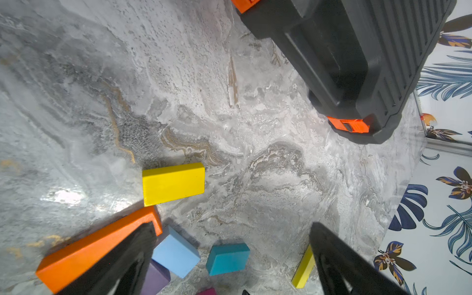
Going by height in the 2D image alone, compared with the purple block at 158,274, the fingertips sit higher.
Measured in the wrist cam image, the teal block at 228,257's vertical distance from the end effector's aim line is 14.7 cm down.
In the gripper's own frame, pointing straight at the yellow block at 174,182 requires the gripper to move down.
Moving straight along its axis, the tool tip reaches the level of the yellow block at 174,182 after 6.7 cm.
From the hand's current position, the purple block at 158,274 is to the left.
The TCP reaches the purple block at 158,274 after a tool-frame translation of 8.0 cm to the left, 11.4 cm down and 3.5 cm forward.
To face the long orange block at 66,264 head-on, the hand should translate 13.8 cm to the left and 6.1 cm down.
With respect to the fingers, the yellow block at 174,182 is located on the left.
